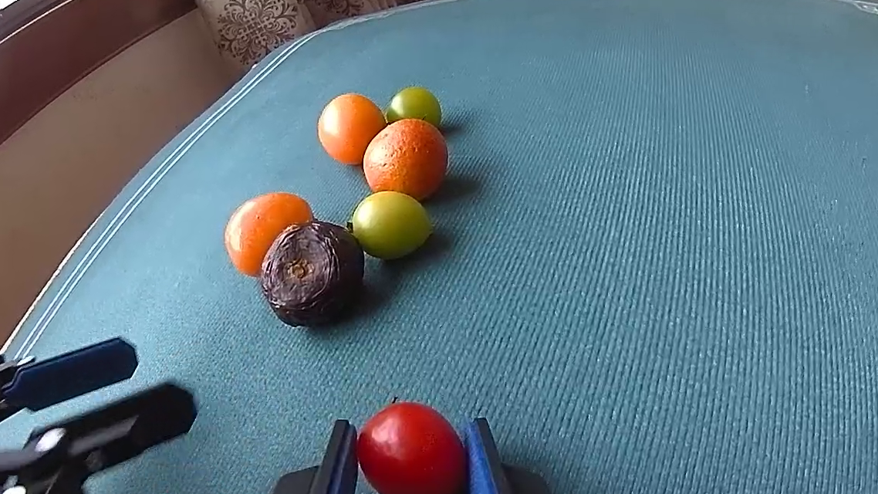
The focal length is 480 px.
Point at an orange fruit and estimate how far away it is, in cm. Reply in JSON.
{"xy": [258, 219], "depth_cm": 19.5}
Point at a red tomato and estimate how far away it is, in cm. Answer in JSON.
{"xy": [413, 459], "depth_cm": 11.3}
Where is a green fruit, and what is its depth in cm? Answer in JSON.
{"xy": [391, 222], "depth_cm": 18.1}
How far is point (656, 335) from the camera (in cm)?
13.5
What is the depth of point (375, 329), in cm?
17.5
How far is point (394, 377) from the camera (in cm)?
15.8
